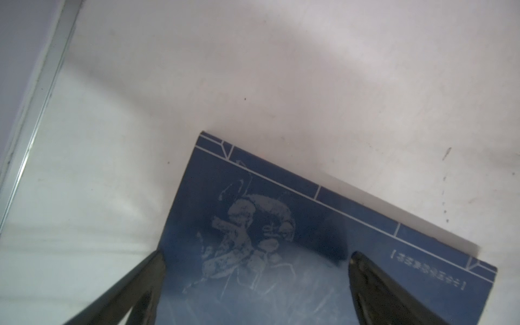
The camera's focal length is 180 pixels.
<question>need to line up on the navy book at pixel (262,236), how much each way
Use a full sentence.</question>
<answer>Depth aside, aligning with the navy book at pixel (262,236) needs a move of 0.5 cm right and 0.9 cm up.</answer>
